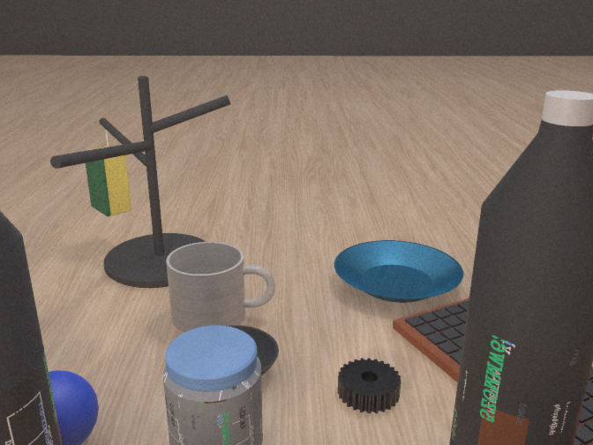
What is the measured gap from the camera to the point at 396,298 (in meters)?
0.709

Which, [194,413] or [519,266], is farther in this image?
[194,413]

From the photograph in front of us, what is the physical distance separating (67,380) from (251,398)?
0.156 metres

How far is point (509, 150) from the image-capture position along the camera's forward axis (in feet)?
4.539

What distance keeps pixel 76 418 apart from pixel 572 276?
0.387 m

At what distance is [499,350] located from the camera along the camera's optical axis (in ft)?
1.310

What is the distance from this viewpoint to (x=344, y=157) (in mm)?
1325

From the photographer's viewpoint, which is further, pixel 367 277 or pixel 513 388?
pixel 367 277

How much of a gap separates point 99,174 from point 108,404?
1.212 ft

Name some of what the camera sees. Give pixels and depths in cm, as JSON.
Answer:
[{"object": "sponge", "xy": [108, 185], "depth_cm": 83.3}, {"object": "mug", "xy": [211, 290], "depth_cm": 65.2}, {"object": "plate", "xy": [398, 270], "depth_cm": 81.4}, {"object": "gear", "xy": [369, 385], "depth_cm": 56.3}]

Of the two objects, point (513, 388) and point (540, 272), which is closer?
point (540, 272)

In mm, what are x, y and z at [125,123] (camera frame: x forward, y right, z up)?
(1617, -465, 270)

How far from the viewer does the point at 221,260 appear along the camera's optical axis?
0.728 m

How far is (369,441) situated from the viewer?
0.522 m

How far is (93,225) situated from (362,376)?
56.8 centimetres

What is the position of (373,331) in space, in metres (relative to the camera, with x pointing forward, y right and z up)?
(0.682, 0.089, -0.125)

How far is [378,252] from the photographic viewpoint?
84.1cm

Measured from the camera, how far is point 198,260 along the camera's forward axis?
28.65 inches
